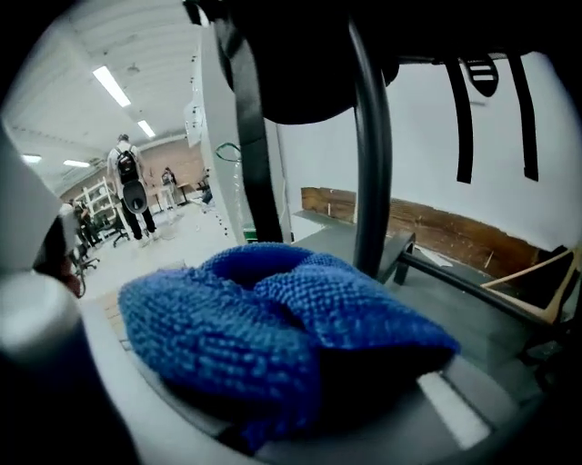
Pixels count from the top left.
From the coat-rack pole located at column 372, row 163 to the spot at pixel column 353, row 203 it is 549 mm.
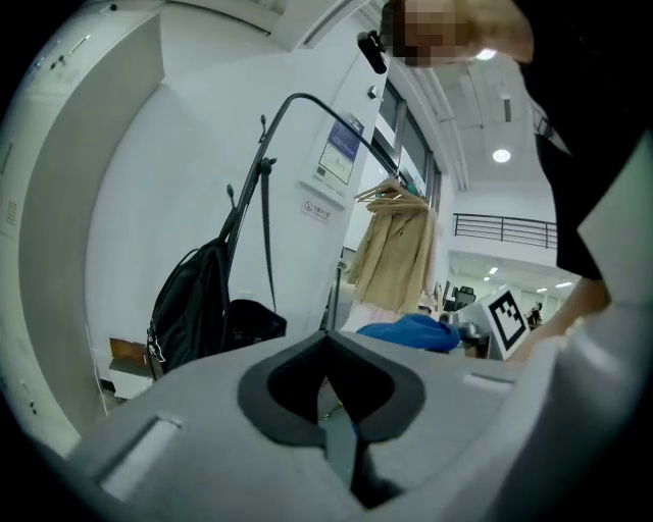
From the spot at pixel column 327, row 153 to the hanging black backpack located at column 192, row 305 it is 1172 mm.
